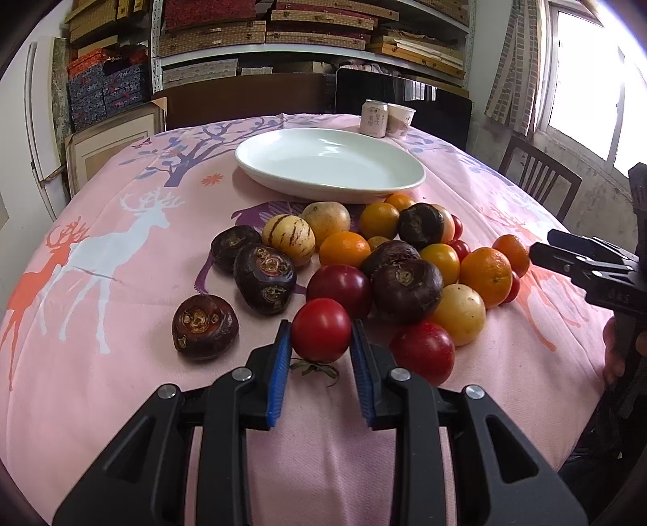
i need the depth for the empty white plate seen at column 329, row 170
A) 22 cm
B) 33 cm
B
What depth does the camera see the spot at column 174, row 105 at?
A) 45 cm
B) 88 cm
B
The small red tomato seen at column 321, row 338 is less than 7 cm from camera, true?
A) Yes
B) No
B
